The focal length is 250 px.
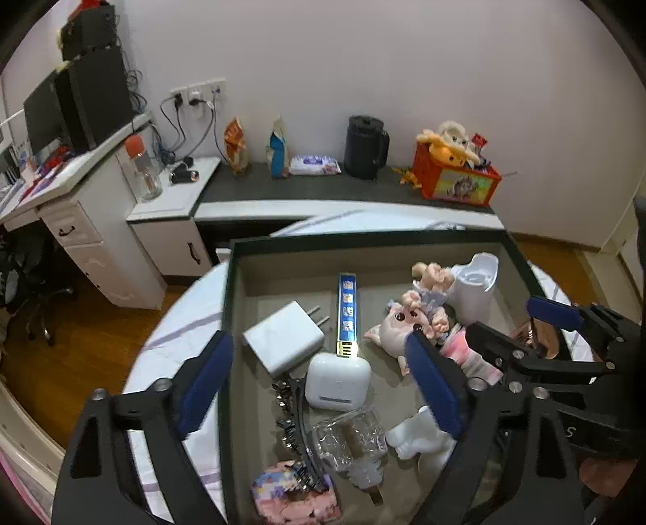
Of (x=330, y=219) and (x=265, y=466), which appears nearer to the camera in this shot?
(x=265, y=466)

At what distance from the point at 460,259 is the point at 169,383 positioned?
268 millimetres

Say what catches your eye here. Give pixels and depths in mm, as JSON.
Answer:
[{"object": "white earbud case", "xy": [337, 382], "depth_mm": 153}, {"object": "pink doll", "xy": [420, 319], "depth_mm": 165}, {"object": "dark-rimmed tray", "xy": [404, 236], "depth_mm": 206}, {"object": "low dark counter", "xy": [343, 188], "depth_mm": 861}, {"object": "blue-and-gold bar", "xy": [347, 315], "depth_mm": 188}, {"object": "white charger", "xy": [282, 343], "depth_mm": 171}]

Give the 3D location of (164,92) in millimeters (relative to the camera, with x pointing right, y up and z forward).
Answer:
(-623, 706, 685)

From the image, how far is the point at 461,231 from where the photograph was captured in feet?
0.68

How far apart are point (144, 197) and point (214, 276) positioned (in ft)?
2.66

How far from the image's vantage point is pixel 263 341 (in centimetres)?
17.0

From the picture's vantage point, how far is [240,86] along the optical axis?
28.50 inches

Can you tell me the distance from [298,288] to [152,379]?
15.9 centimetres

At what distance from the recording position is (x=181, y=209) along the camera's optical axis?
2.409 feet

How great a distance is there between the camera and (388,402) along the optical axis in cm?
16.3

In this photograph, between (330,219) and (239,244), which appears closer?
(239,244)

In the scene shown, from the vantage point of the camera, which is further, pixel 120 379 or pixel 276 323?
pixel 120 379

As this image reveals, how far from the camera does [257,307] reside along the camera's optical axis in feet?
0.70

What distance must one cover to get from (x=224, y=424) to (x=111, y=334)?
4.065ft

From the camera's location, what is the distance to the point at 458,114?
2.533ft

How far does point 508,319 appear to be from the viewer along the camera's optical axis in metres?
0.20

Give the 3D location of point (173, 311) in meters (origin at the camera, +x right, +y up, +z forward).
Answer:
(-0.141, -0.045, 0.213)
